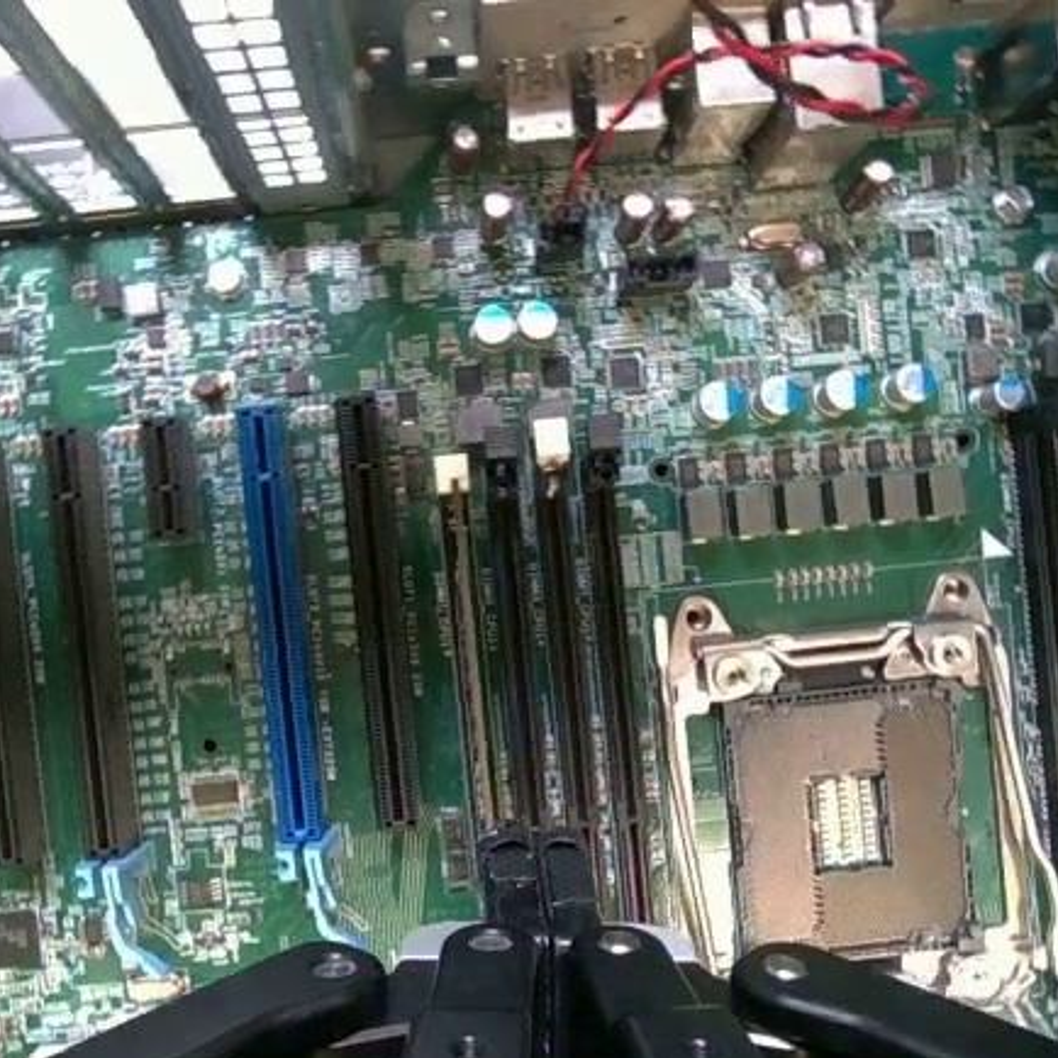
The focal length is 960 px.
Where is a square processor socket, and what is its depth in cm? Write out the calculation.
Pixel: (852, 866)
Endpoints: (740, 834), (956, 818)
Apparent span = √((956 - 740)² + (834 - 818)²) = 217 px
True span ≈ 4.7 cm
Distance from the camera = focal length × true span / apparent span = 960 × 4.7 / 217 = 20.8 cm
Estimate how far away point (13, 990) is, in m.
0.206
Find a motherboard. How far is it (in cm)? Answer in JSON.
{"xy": [232, 566], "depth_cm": 20.6}
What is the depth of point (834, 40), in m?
0.176
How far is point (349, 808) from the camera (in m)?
0.207
